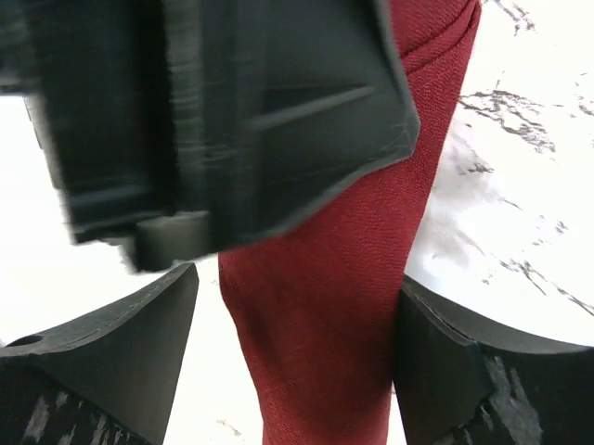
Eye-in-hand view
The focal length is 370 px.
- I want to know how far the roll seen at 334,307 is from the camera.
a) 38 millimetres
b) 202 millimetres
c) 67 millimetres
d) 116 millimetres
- d
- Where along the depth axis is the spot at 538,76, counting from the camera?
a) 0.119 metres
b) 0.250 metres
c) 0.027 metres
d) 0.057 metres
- a
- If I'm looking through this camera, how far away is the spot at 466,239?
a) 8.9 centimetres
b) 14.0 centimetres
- b
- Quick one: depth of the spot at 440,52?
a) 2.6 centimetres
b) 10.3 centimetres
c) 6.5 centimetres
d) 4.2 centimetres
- b
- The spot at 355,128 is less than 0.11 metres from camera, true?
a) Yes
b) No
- a
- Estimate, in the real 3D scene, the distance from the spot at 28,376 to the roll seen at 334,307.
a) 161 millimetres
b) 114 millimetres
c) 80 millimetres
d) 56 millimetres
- c
